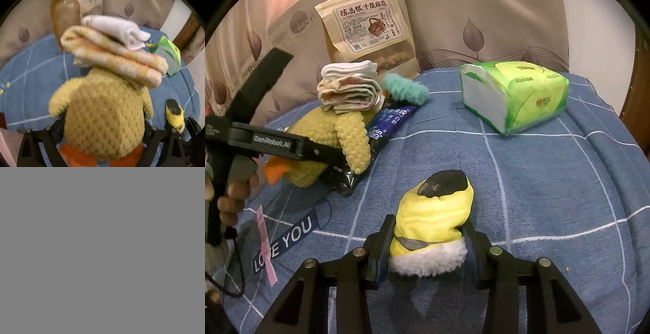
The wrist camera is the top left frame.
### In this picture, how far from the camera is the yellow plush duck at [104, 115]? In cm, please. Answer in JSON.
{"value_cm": 5.5}

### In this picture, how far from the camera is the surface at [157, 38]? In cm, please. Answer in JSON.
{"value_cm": 25.2}

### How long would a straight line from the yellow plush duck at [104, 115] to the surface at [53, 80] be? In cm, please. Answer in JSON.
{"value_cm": 12.9}

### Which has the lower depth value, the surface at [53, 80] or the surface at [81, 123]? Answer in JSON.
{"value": "surface at [81, 123]"}

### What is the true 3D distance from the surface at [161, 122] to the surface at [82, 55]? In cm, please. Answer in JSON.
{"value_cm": 18.8}

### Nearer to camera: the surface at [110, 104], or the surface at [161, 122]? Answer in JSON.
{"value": "surface at [110, 104]"}

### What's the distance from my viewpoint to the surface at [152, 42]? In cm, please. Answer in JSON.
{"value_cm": 22.3}

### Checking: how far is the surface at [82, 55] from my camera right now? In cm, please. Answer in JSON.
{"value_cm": 7.0}

